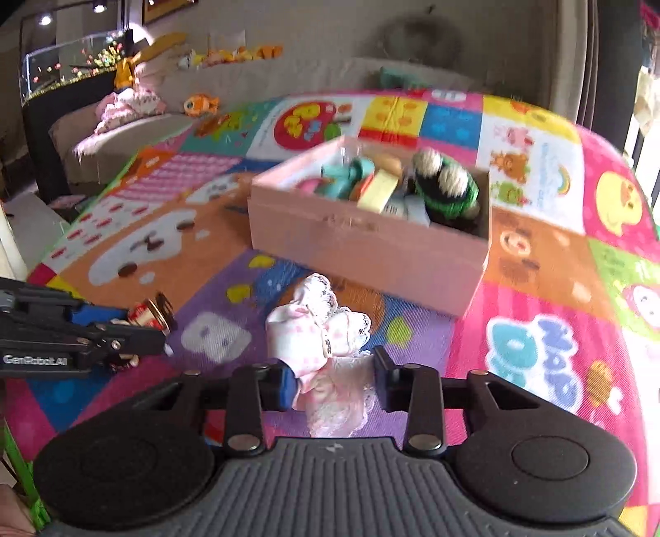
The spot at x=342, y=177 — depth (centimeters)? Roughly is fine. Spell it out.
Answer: twenty-five centimetres
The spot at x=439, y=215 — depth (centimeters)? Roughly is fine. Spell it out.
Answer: twenty-six centimetres
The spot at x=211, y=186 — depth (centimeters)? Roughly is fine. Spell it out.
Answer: forty-two centimetres
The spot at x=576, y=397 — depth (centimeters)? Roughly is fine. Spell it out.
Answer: sixteen centimetres
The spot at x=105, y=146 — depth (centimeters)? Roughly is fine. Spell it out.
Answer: one hundred seven centimetres
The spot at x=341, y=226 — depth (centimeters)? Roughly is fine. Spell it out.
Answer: twenty-two centimetres
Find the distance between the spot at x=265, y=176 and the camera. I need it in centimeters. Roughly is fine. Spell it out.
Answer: twenty-six centimetres
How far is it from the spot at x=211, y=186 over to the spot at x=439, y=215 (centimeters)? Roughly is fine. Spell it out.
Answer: thirty-three centimetres
